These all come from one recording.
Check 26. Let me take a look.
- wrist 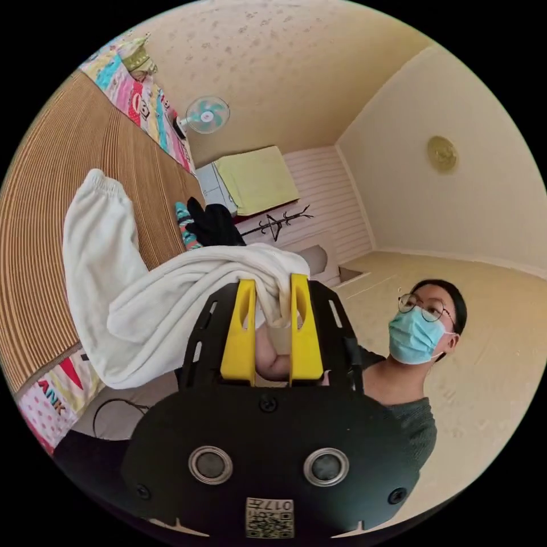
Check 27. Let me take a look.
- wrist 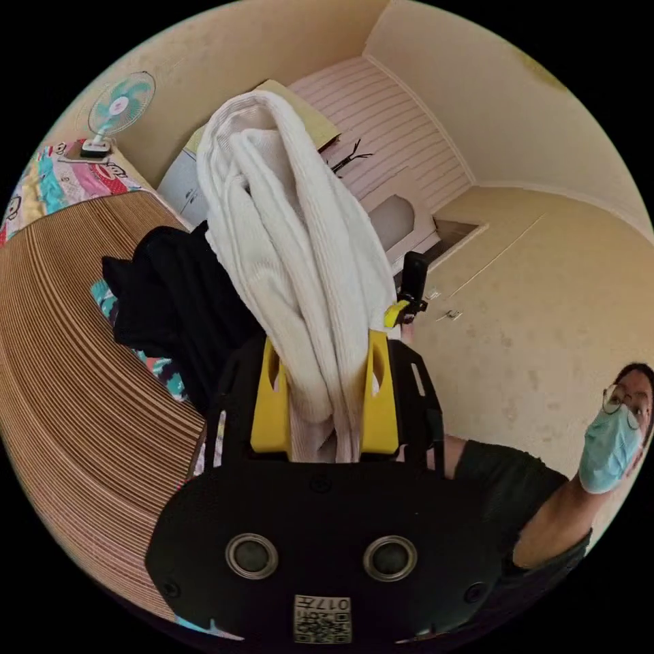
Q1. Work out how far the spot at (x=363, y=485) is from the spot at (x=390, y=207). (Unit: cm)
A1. 274 centimetres.

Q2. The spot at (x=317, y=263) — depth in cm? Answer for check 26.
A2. 320 centimetres.

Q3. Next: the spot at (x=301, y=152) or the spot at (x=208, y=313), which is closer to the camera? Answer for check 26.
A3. The spot at (x=208, y=313).

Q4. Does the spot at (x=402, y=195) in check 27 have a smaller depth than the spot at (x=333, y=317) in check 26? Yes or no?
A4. No.

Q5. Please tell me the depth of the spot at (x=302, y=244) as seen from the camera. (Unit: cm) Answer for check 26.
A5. 305 centimetres.

